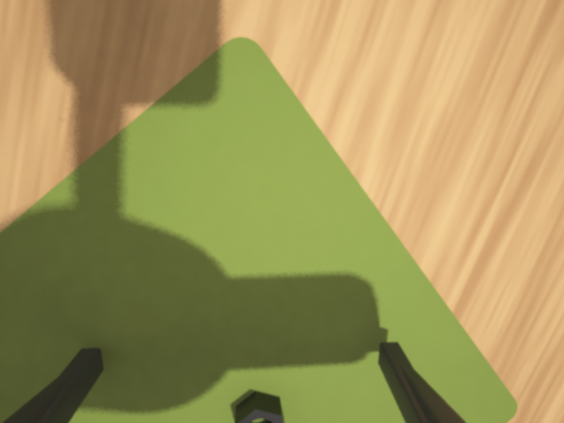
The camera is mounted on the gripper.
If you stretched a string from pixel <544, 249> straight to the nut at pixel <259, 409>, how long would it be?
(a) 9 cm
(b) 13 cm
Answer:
b
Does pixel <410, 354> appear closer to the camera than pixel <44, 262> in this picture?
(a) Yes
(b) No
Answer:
b
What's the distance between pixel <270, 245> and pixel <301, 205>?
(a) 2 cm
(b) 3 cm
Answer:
a
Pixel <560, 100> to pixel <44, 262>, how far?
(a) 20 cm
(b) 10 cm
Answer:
a
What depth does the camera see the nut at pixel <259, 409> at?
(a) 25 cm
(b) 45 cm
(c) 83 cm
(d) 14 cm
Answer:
d
